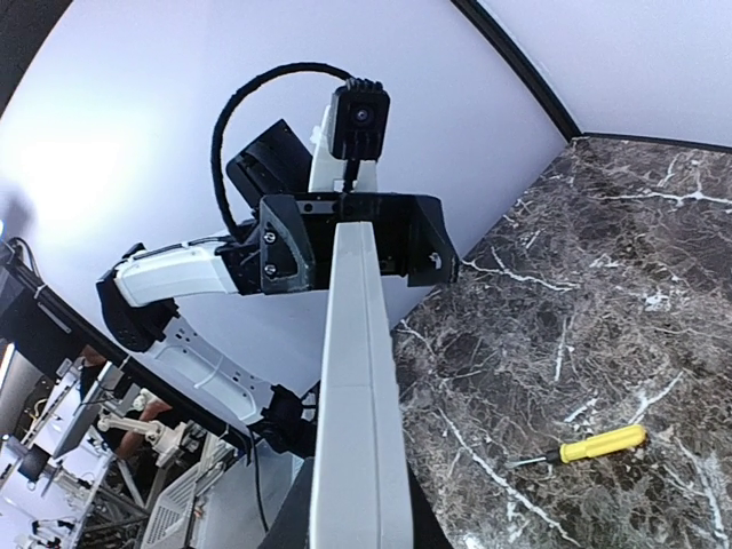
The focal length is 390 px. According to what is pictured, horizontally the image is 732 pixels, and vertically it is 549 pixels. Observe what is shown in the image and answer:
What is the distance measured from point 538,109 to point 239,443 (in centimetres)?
99.6

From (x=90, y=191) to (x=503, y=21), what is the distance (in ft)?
2.808

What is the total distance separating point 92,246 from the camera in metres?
0.669

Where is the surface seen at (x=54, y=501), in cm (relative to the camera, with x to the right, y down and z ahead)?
(-248.5, 186.3, 219.5)

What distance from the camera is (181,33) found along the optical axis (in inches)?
22.41

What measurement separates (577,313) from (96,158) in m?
0.832

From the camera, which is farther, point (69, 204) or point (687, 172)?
point (69, 204)

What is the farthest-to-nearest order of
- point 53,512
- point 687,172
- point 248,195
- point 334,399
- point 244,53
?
point 53,512 → point 244,53 → point 687,172 → point 248,195 → point 334,399

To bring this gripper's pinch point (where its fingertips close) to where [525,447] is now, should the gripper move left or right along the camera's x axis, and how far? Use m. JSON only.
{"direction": "right", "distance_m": 0.177}

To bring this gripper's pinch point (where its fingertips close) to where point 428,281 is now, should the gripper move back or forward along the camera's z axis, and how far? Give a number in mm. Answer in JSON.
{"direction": "forward", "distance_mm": 152}

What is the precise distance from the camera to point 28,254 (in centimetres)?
64.8

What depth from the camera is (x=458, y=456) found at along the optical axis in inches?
16.58

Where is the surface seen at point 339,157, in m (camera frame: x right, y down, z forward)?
(-0.011, -0.079, 0.254)

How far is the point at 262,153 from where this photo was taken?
313 millimetres

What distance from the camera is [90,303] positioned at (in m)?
0.704

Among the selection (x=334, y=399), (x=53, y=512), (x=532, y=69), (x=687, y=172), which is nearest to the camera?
(x=334, y=399)

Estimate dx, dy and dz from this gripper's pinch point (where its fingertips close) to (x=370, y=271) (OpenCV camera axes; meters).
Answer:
(0.004, -0.053, 0.025)

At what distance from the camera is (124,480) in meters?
3.101

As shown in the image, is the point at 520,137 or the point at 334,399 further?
the point at 520,137

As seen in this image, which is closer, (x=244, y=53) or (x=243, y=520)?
(x=244, y=53)

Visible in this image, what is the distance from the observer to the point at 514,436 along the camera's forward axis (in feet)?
1.243

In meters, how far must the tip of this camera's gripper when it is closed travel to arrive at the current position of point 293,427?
0.533

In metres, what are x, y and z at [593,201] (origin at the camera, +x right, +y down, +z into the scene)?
(0.362, -0.112, 0.516)

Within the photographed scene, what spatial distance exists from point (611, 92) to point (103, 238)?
966 mm

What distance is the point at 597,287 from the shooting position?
416 millimetres

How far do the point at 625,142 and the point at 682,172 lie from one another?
0.527ft

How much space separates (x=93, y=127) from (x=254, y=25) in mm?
359
